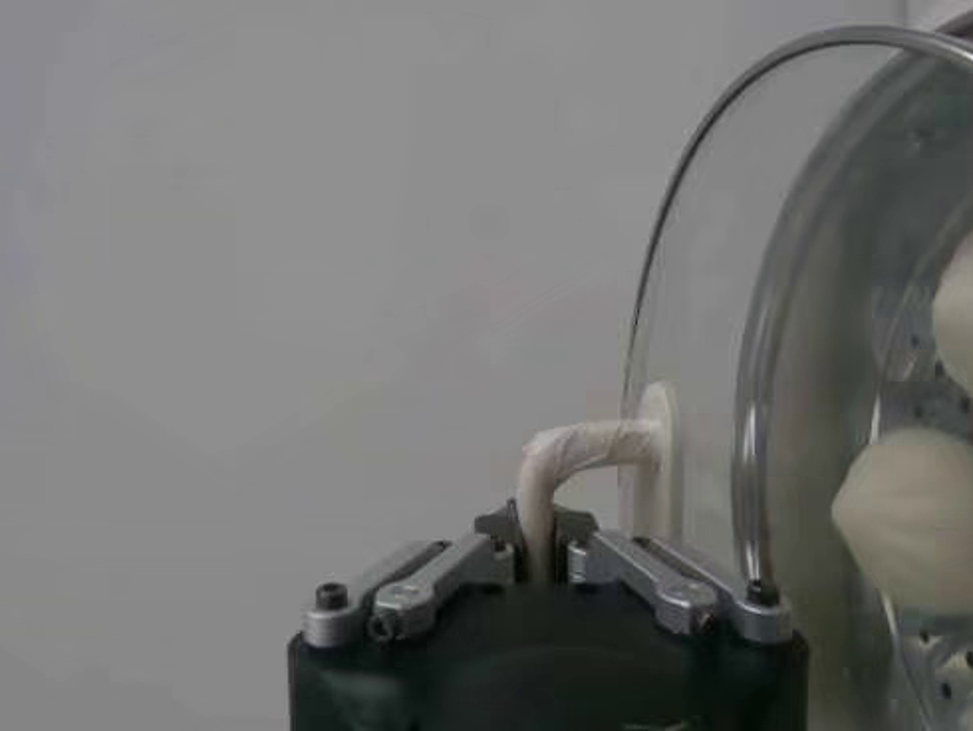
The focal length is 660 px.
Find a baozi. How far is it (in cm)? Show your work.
Pixel: (928, 521)
Opposite edges: (892, 601), (970, 445)
Size in the image = √((970 − 892)² + (601 − 445)²) = 174 px
True size ≈ 6.8 cm
Depth = focal length × true size / size in the image = 660 × 6.8 / 174 = 25.8 cm
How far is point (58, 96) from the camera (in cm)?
50.5
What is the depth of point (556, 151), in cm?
54.2
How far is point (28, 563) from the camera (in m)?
0.499
